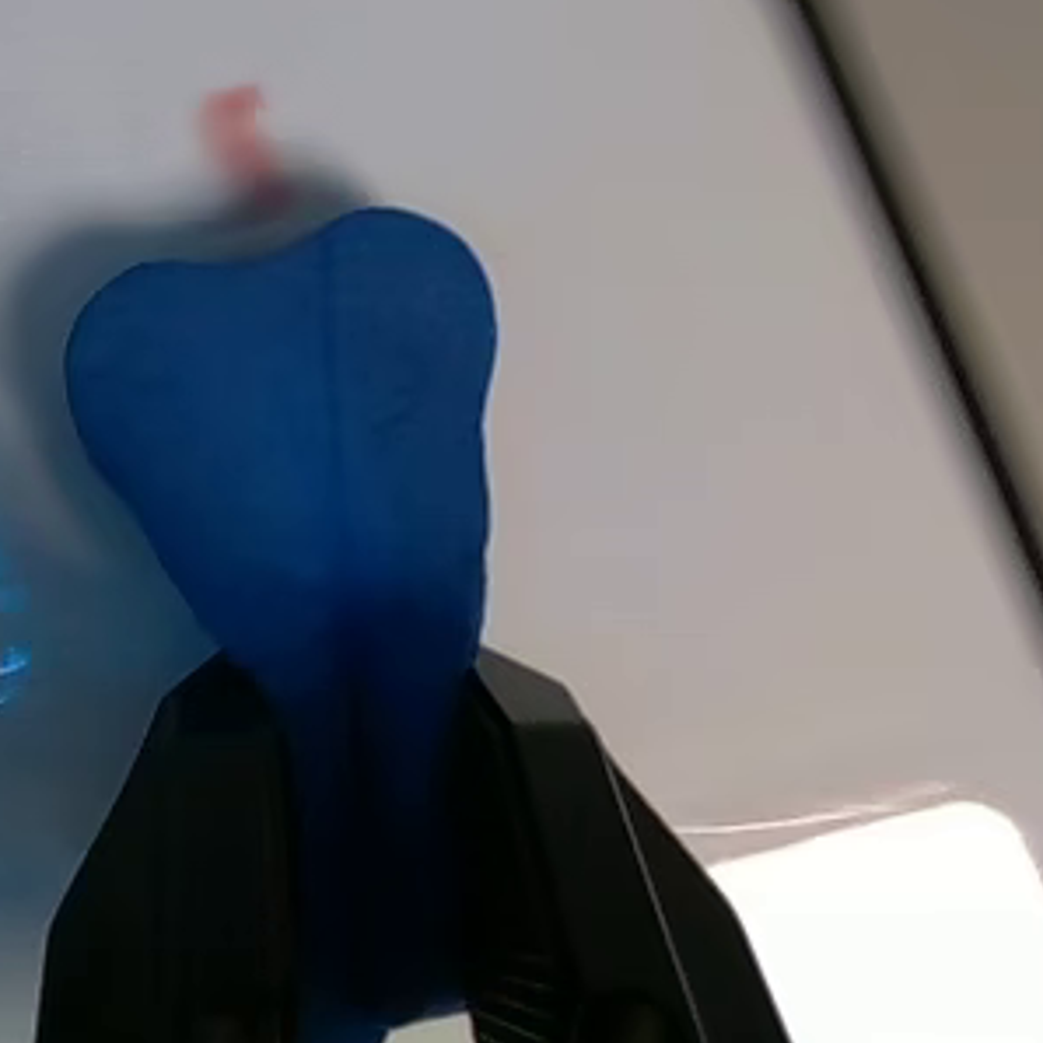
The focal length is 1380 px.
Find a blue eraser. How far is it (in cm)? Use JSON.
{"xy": [278, 404], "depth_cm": 12.4}
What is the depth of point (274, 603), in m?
0.123
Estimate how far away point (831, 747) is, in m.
0.171
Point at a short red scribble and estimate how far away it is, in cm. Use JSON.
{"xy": [239, 148], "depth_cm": 14.7}
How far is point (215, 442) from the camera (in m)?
0.124
